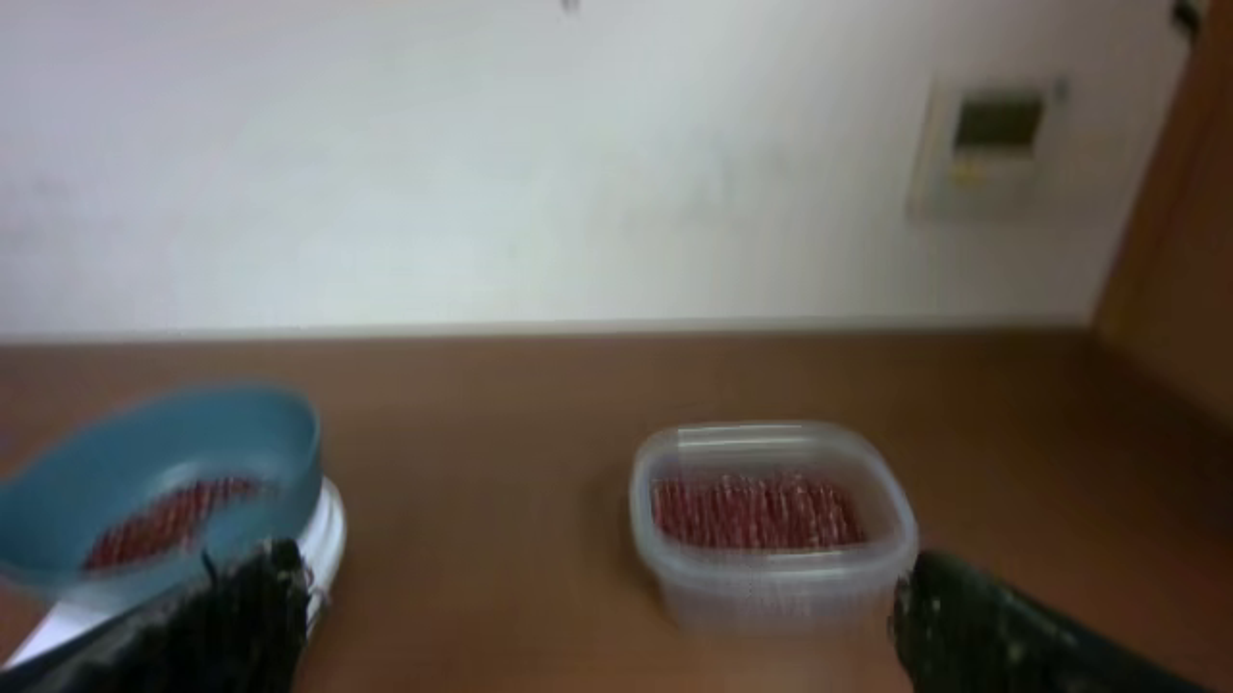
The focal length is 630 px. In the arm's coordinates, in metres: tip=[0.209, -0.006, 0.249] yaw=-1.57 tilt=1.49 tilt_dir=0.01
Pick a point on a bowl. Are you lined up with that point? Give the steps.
Bowl: pixel (207, 434)
Spot straight below the gripper: below the picture
Gap right in the picture ~ -0.293 m
Gap up in the picture ~ 0.282 m
Picture right, in the arm's axes = (cos(yaw), sin(yaw)) = (cos(-1.57), sin(-1.57)) = (0.001, -1.000)
Picture up, in the arm's axes = (-sin(yaw), cos(yaw)) = (1.000, 0.001)
Move = gap right * picture right + gap up * picture up = -0.293 * (0.001, -1.000) + 0.282 * (1.000, 0.001) = (0.282, 0.293) m
New position = tip + move = (0.209, -0.006) + (0.282, 0.293) = (0.491, 0.287) m
Distance to move = sqrt(0.282**2 + 0.293**2) = 0.407 m
Lined up (within 0.02 m)? 0.407 >= 0.02, so no
